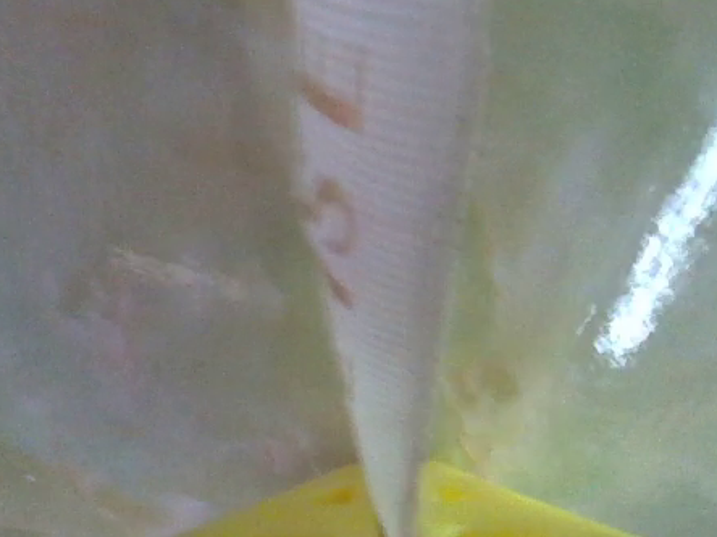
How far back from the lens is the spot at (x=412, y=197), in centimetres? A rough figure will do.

About 6 centimeters from the camera.

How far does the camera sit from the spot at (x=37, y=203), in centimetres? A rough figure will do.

The depth is 7 centimeters.

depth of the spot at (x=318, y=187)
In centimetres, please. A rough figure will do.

About 6 centimeters.

